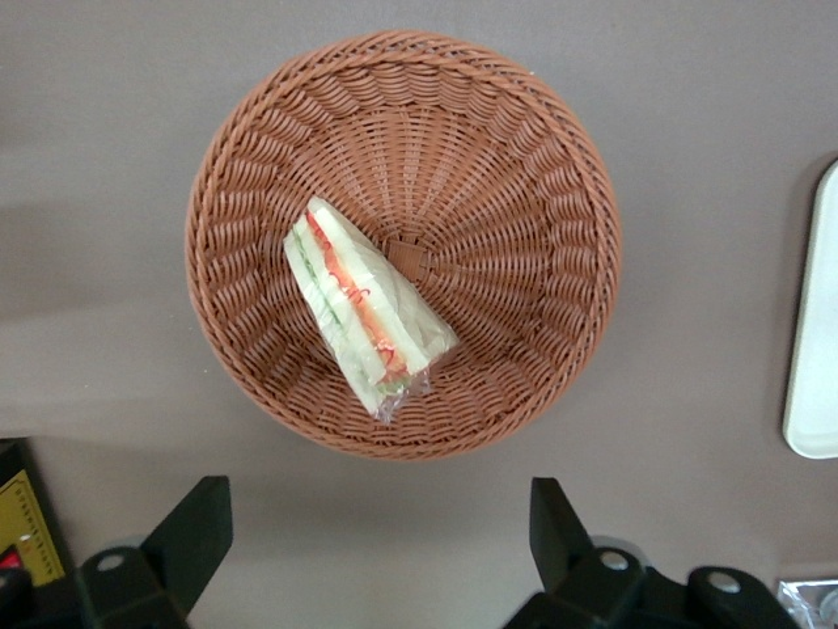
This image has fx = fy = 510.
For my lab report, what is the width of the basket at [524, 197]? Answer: Approximately 28.7 cm
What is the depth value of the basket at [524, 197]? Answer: Approximately 36.4 cm
